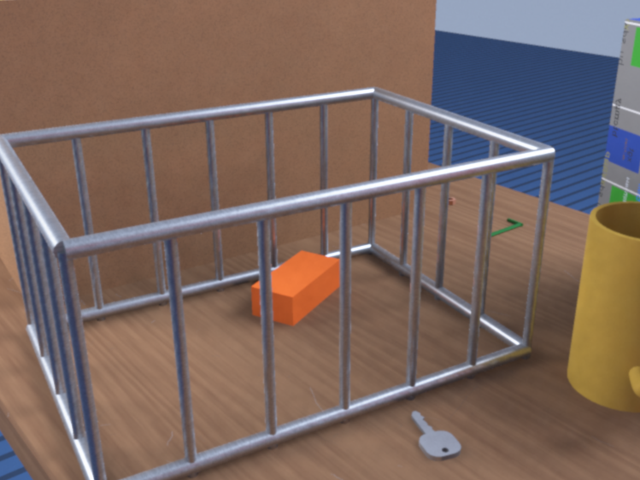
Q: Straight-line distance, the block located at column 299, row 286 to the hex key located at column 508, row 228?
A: 9.6 inches
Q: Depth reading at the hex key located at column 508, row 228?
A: 27.5 inches
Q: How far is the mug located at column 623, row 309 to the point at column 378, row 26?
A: 13.4 inches
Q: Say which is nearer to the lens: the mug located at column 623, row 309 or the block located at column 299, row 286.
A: The mug
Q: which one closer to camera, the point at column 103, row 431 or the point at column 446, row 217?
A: The point at column 103, row 431
